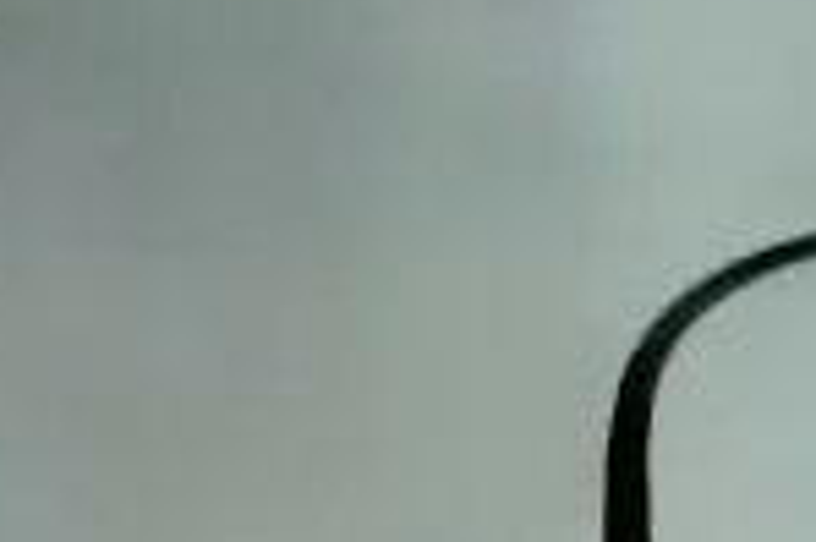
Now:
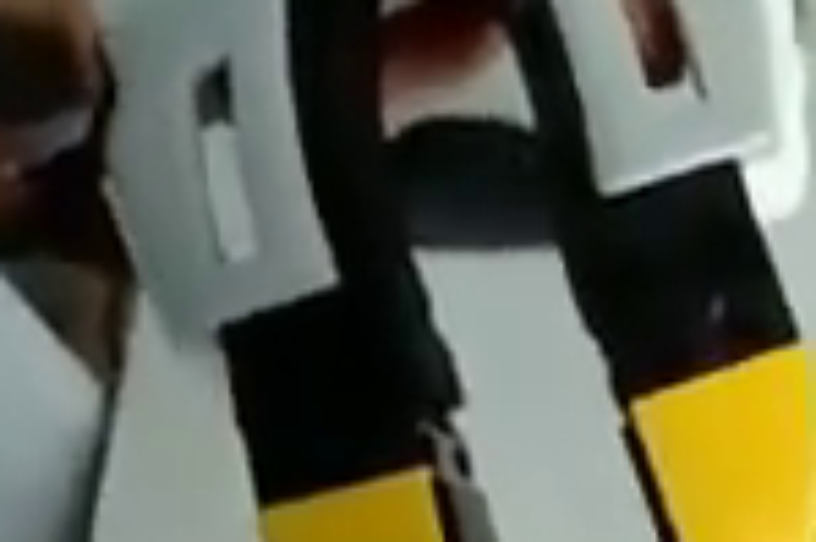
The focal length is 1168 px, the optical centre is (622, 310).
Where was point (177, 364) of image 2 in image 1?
[17, 19]
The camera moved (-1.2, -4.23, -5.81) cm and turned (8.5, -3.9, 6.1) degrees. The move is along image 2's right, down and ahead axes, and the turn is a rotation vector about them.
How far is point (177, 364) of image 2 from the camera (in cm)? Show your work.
Match in image 1: (17, 19)
Lens distortion: too large to triangulate
Estimated depth ≈ 40.7 cm
